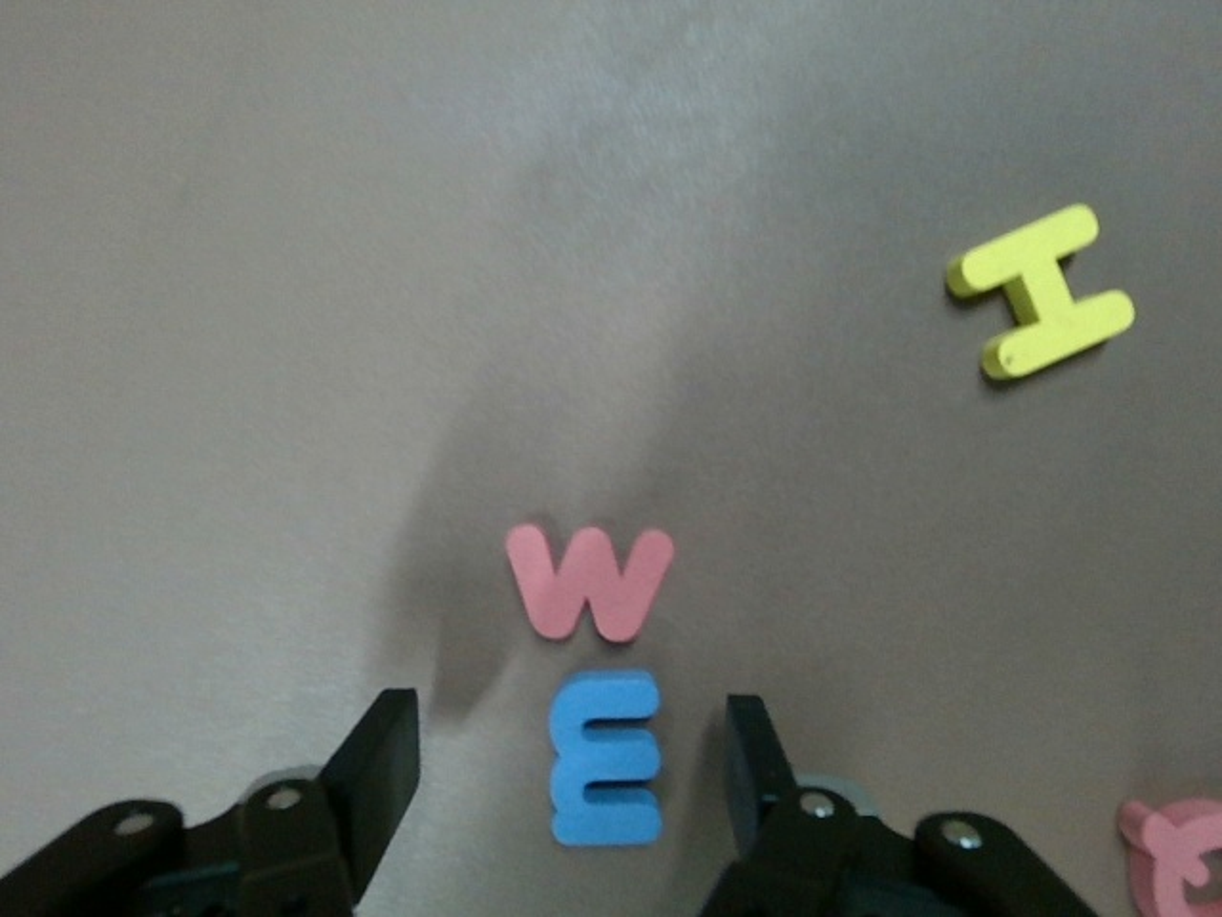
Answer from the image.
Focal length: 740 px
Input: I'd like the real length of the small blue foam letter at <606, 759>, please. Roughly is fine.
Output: 4 cm
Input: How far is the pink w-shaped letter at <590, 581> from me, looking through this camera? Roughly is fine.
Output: 16 cm
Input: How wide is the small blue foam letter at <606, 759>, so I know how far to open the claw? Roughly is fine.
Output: 2 cm
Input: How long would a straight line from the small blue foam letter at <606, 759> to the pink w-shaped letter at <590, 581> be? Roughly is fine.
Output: 4 cm
